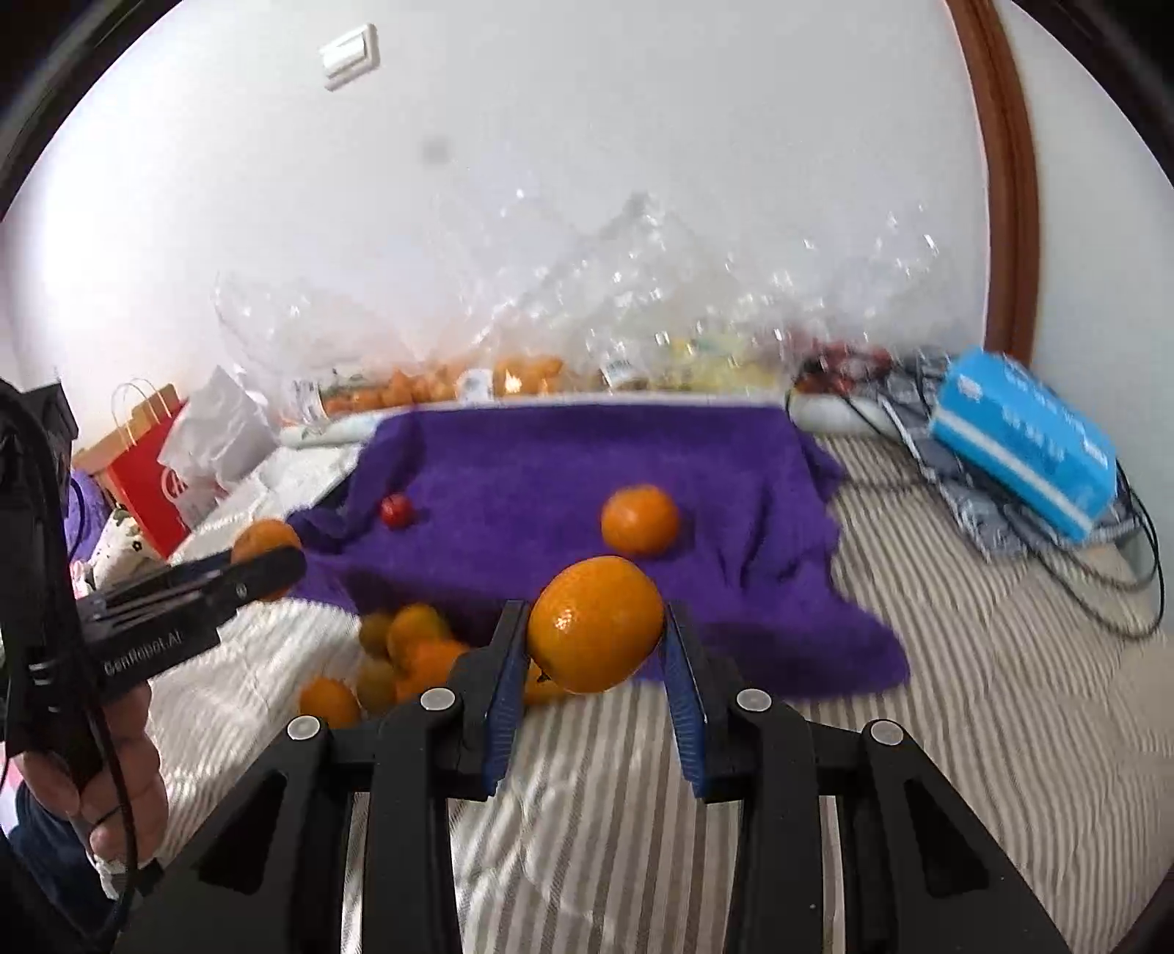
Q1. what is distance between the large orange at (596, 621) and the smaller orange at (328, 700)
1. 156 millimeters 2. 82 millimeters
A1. 1. 156 millimeters

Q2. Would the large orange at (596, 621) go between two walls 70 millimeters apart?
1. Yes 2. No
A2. 1. Yes

